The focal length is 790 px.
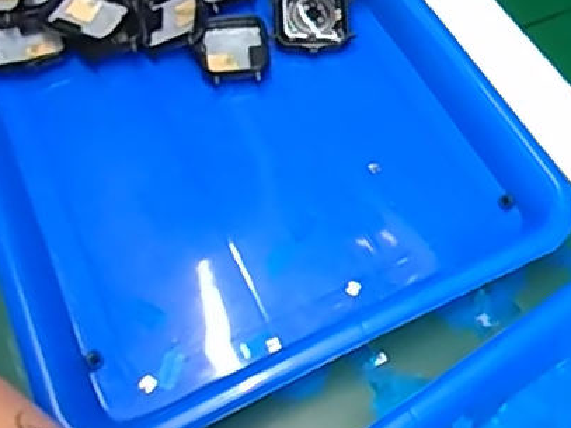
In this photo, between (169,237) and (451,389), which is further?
(169,237)

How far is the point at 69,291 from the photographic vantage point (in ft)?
1.233

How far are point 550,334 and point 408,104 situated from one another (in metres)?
0.145

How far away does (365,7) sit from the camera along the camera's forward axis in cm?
44.1

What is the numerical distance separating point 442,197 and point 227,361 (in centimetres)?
13.3

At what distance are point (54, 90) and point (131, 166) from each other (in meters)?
0.067

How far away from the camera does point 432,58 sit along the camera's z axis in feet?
1.397

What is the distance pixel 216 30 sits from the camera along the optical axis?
445 millimetres

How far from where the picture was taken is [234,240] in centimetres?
38.8

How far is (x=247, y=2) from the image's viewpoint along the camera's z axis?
0.453 meters

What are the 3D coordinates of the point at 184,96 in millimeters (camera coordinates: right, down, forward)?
(-54, -64, 429)

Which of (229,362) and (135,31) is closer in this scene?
(229,362)

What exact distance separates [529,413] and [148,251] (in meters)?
0.189

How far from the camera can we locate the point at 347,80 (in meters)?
0.430

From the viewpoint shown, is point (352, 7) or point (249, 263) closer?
point (249, 263)

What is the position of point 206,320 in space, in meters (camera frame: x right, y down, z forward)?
(-0.034, 0.046, 0.363)

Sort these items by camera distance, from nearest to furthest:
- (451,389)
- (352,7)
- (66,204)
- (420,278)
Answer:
(451,389)
(420,278)
(66,204)
(352,7)

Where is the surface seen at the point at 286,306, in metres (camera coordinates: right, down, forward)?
(0.001, 0.041, 0.368)

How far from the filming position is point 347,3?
0.440m

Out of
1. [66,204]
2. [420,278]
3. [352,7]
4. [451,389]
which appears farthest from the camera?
[352,7]

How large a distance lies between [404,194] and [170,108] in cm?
13.3

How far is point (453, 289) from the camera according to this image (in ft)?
1.127

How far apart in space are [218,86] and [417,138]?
4.37 inches
